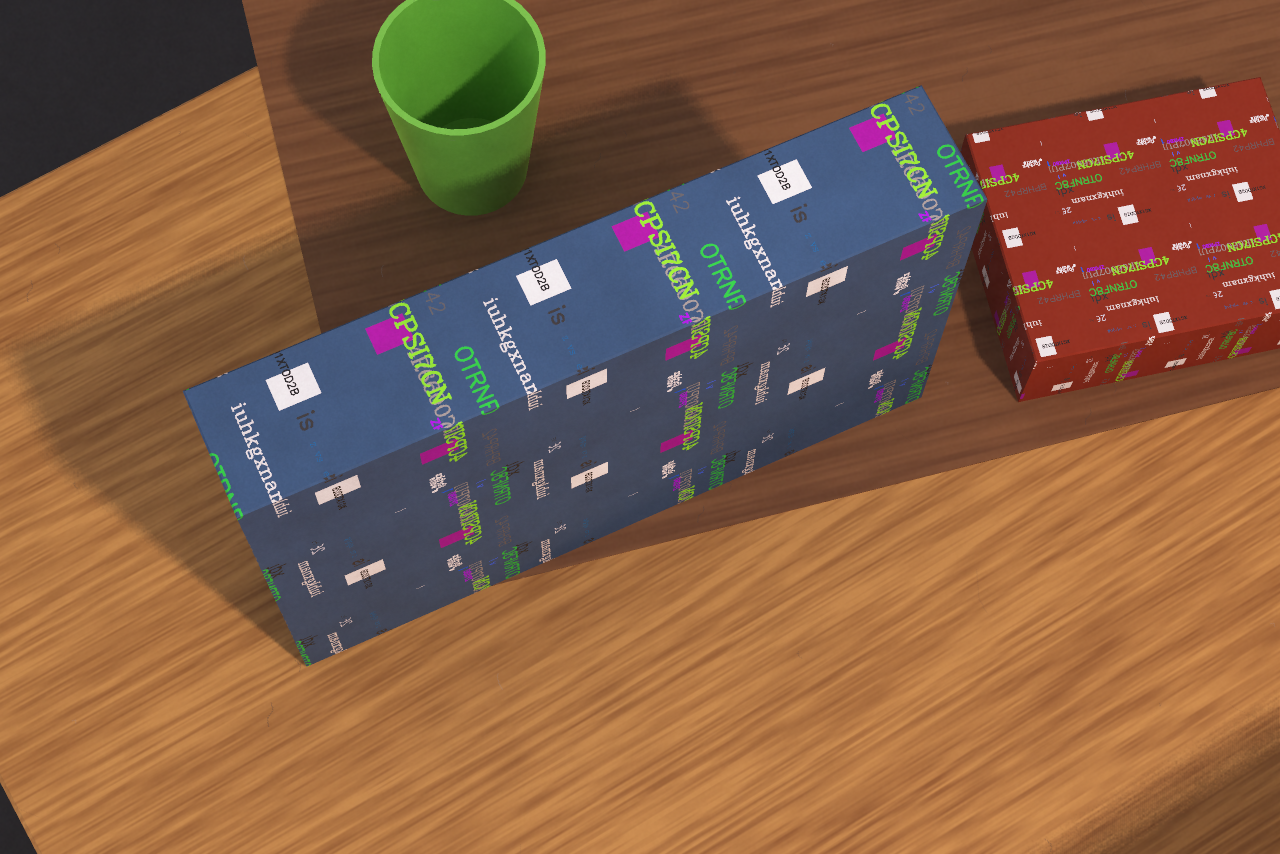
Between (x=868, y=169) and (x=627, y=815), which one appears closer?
(x=868, y=169)

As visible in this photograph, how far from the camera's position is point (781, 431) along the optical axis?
1031mm

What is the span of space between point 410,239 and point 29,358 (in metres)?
0.186

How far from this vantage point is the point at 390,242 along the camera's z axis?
110.5 centimetres

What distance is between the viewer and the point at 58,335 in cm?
108.7

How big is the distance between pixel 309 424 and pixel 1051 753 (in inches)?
14.78

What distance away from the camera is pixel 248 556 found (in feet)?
3.440

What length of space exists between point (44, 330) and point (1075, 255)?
1.573 ft

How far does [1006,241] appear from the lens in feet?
3.458

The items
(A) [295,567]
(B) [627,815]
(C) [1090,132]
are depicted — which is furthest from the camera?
(C) [1090,132]

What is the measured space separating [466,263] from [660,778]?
26.4 centimetres

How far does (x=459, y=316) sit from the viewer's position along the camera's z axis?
86.7 cm

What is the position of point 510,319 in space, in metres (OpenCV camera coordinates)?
(-0.048, -0.040, 0.867)

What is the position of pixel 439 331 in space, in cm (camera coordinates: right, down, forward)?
(-7.5, -3.6, 86.5)

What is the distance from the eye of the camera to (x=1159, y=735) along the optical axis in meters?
1.023

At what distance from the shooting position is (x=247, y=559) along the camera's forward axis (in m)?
1.048

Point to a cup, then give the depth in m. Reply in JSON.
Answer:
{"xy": [463, 89], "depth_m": 1.104}

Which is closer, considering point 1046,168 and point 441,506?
point 441,506
